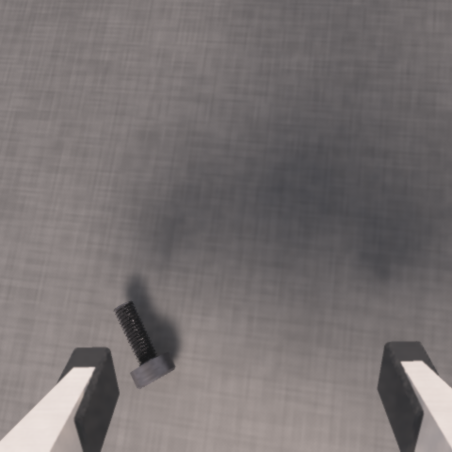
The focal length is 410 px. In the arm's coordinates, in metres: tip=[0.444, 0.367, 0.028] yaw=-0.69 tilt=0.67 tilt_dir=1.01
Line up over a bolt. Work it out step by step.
Bolt: pixel (142, 347)
Where the gripper would land if it went straight down: (257, 354)
Error right in the image ≈ -0.041 m
Error up in the image ≈ 0.004 m
Image right, in the arm's axes = (cos(yaw), sin(yaw)) = (cos(-0.69), sin(-0.69)) = (0.771, -0.637)
Image up, in the arm's axes = (-sin(yaw), cos(yaw)) = (0.637, 0.771)
Move = error right · image right + error up · image up = -0.041 · (0.771, -0.637) + 0.004 · (0.637, 0.771) = (-0.029, 0.029) m
New position = tip + move = (0.444, 0.367) + (-0.029, 0.029) = (0.415, 0.396) m
Distance to move = √((-0.029)² + 0.029²) = 0.041 m
Lined up already (within 0.02 m)? 0.041 ≥ 0.02, so no
